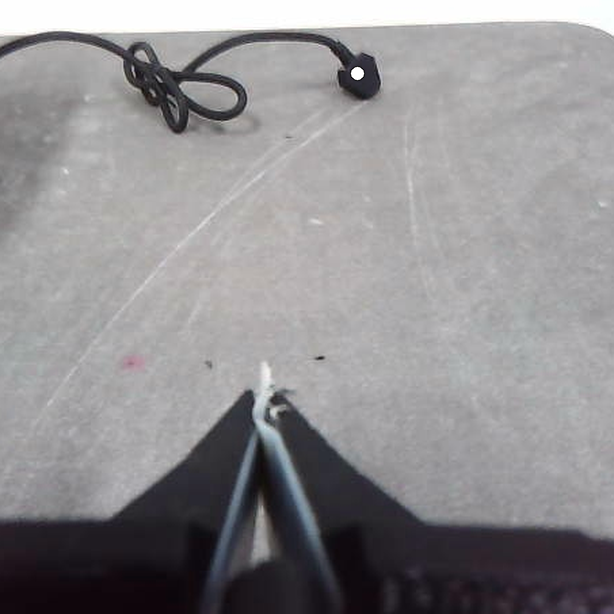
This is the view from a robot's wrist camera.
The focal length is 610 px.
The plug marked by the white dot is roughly 3.7 cm across.
